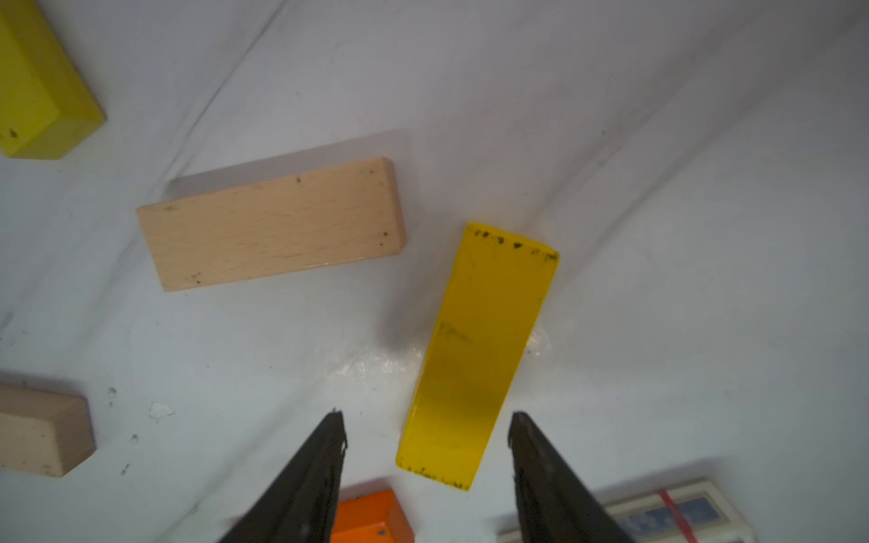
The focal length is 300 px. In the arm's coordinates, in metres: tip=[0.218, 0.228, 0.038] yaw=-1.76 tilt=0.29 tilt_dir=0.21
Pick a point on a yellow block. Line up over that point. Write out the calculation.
Yellow block: pixel (480, 347)
Where the gripper would land: (430, 409)
Gap right in the image ≈ 0.016 m
Gap up in the image ≈ 0.023 m
Image right, in the arm's axes = (cos(yaw), sin(yaw)) = (cos(-1.76), sin(-1.76)) = (-0.188, -0.982)
Image up, in the arm's axes = (-sin(yaw), cos(yaw)) = (0.982, -0.188)
Move = gap right × image right + gap up × image up = 0.016 × (-0.188, -0.982) + 0.023 × (0.982, -0.188) = (0.020, -0.020) m
Goal = tip + move = (0.218, 0.228) + (0.020, -0.020) = (0.238, 0.208) m
Length of the move = √(0.020² + (-0.020)²) = 0.028 m
Lined up before the move (within 0.02 m)? 0.028 ≥ 0.02, so no
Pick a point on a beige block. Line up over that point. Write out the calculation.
Beige block: pixel (273, 225)
Where the gripper would land: (430, 409)
Gap right in the image ≈ -0.054 m
Gap up in the image ≈ 0.059 m
Image right, in the arm's axes = (cos(yaw), sin(yaw)) = (cos(-1.76), sin(-1.76)) = (-0.188, -0.982)
Image up, in the arm's axes = (-sin(yaw), cos(yaw)) = (0.982, -0.188)
Move = gap right × image right + gap up × image up = -0.054 × (-0.188, -0.982) + 0.059 × (0.982, -0.188) = (0.068, 0.042) m
Goal = tip + move = (0.218, 0.228) + (0.068, 0.042) = (0.286, 0.270) m
Length of the move = √(0.068² + 0.042²) = 0.080 m
Lined up before the move (within 0.02 m)? 0.080 ≥ 0.02, so no
